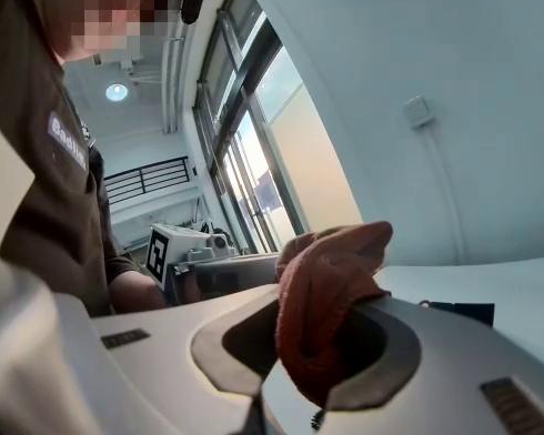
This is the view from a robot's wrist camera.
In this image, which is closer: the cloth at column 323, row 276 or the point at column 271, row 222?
The cloth at column 323, row 276, it seems.
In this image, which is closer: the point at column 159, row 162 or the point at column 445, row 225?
The point at column 445, row 225, it seems.
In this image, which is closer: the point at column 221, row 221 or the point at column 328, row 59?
The point at column 328, row 59, it seems.
